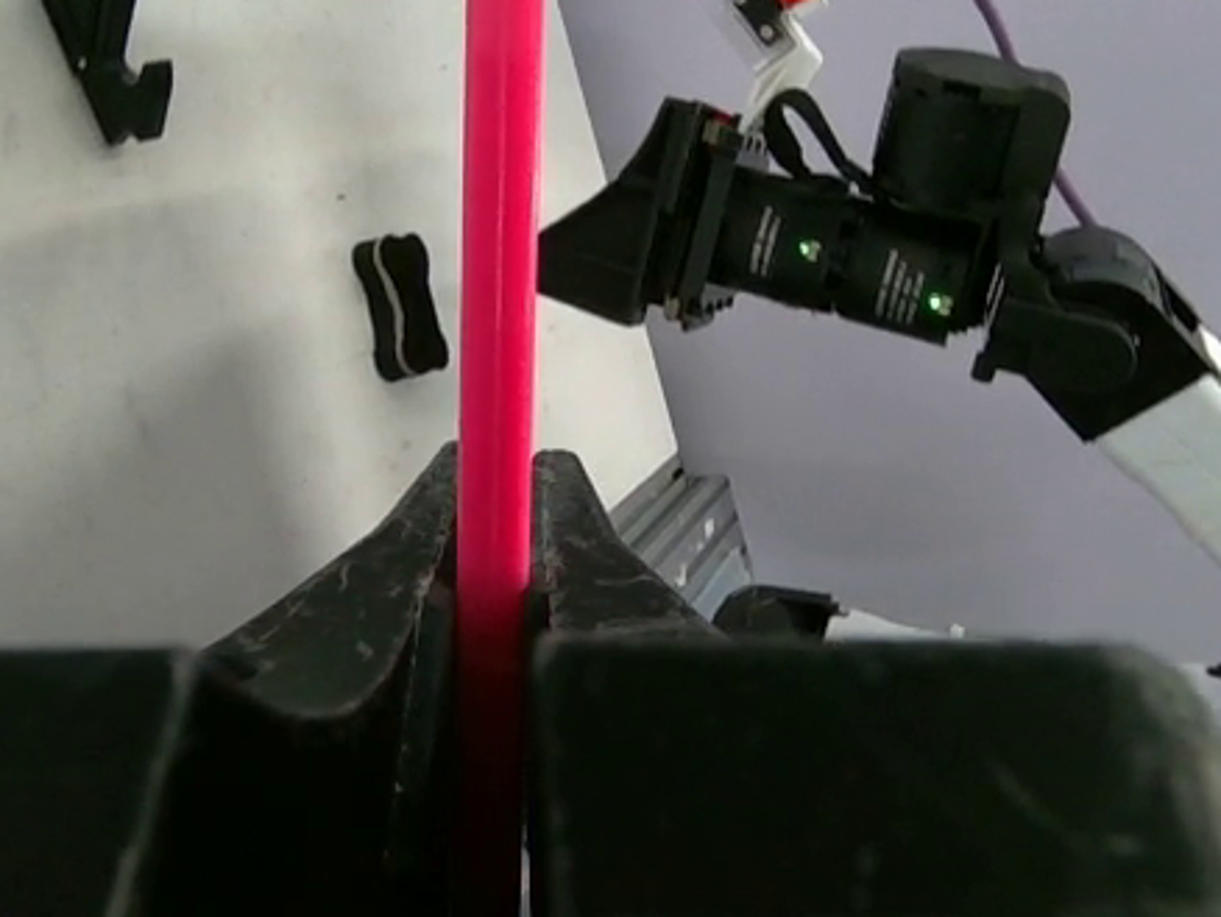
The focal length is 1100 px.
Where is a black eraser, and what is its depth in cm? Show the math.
Position in the image: (391, 266)
Opposite edges: (385, 235), (416, 374)
Span in the image = sqrt((416 - 385)^2 + (374 - 235)^2) = 142 px
Actual span ≈ 7.1 cm
Distance = focal length * actual span / span in the image = 1100 * 7.1 / 142 = 55.0 cm
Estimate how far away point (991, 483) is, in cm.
81.2
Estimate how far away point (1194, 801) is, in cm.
3.0
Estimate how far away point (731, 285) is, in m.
0.500
